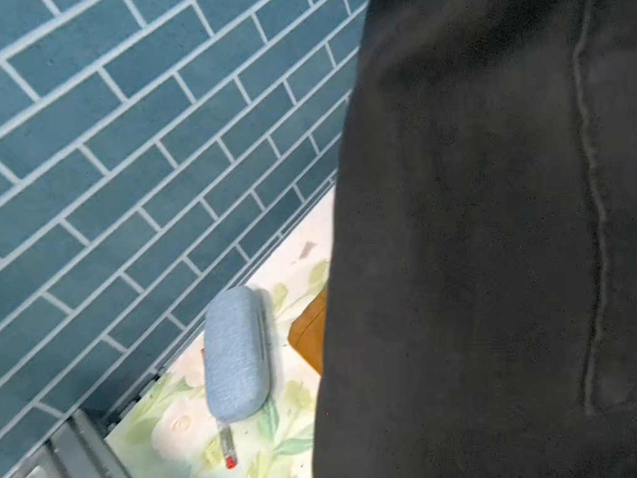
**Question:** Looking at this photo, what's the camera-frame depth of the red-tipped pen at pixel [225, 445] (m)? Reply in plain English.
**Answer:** From where the picture was taken, the red-tipped pen at pixel [225, 445] is about 0.424 m away.

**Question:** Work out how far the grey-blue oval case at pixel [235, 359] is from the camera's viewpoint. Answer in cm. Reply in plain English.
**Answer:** The distance between the lens and the grey-blue oval case at pixel [235, 359] is 44.9 cm.

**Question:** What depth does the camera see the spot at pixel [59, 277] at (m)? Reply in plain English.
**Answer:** Relative to the camera, the spot at pixel [59, 277] sits at a depth of 0.504 m.

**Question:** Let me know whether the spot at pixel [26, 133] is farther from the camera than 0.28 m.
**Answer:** yep

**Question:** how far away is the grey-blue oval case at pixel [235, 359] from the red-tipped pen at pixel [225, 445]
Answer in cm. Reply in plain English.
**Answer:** As the crow flies, the red-tipped pen at pixel [225, 445] to the grey-blue oval case at pixel [235, 359] is 7.7 cm.

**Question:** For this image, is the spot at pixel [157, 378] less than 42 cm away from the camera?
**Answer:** nope

